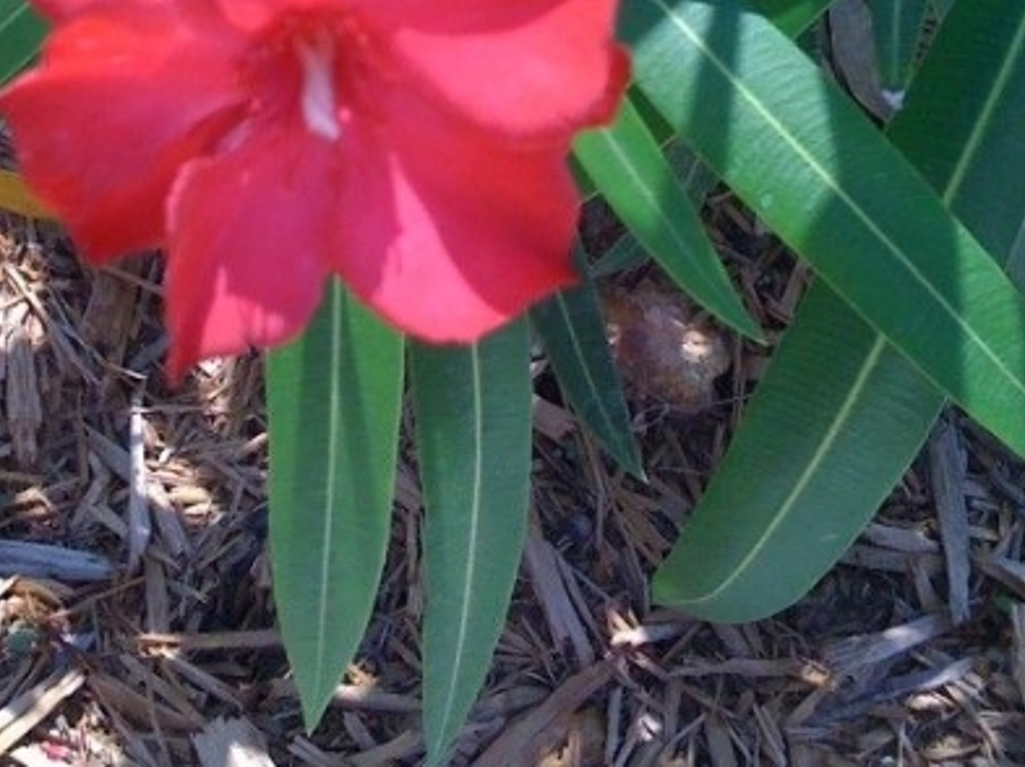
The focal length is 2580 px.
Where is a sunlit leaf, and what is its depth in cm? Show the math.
Pixel: (329, 486)
Endpoints: (309, 726), (340, 283)
Size in pixels = sqrt((340 - 309)**2 + (726 - 283)**2) = 444 px
Physical size ~ 6.1 cm
Distance from the camera = focal length * physical size / size in pixels = 2580 * 6.1 / 444 = 35.4 cm
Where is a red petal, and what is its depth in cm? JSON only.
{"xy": [123, 105], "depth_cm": 25.1}
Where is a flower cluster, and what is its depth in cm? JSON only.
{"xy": [335, 37], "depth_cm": 25.8}
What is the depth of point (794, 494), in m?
0.34
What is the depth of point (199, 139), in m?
0.26
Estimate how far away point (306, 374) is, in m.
0.34
